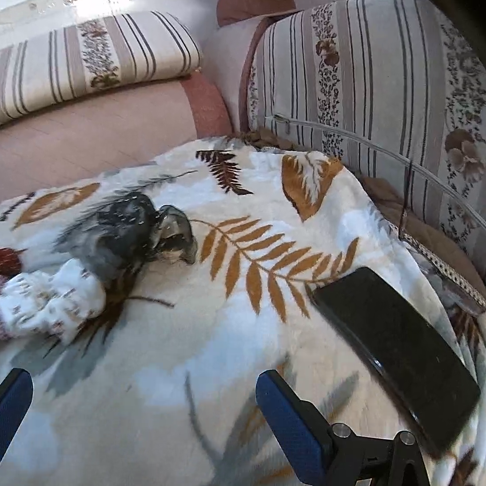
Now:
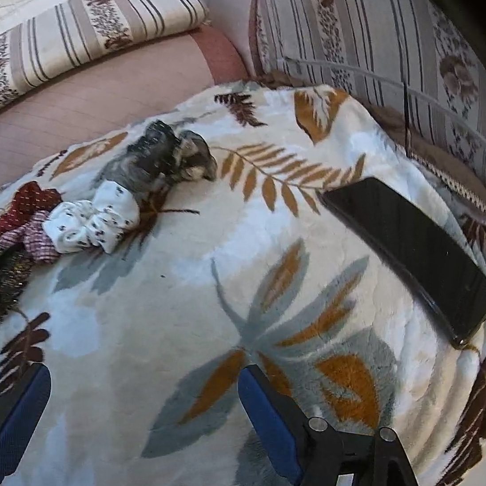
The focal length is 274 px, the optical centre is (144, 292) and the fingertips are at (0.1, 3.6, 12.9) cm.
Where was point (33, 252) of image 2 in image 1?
out of view
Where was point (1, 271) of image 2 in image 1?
out of view
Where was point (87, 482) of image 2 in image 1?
out of view
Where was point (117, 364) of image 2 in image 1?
out of view
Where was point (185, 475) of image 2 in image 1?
out of view
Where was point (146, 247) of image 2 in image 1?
[111, 344]
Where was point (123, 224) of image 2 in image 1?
[85, 313]
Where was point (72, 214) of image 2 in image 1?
[28, 294]
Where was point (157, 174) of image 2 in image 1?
[130, 259]
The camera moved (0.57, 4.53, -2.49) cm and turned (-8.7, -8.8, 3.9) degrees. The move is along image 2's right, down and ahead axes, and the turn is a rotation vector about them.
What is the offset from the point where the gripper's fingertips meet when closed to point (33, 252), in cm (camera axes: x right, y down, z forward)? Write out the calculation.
In image 1: out of view, so can't triangulate
Depth by eye: about 25.4 cm
Right of the camera: about -11.0 cm
Down from the camera: about -3.9 cm
From the fingertips = (right, down, depth) - fingertips = (-11.0, -3.9, 25.4) - (0.1, 3.6, 12.9) = (-11.1, -7.5, 12.5) cm
Is that point where the fingertips would close? no
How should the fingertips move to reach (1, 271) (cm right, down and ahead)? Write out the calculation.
In image 1: out of view, so can't triangulate
Depth by eye: about 23.1 cm
Right of the camera: about -13.4 cm
Down from the camera: about -2.0 cm
From the fingertips = (right, down, depth) - fingertips = (-13.4, -2.0, 23.1) - (0.1, 3.6, 12.9) = (-13.5, -5.6, 10.2) cm
Is that point where the fingertips would close? no
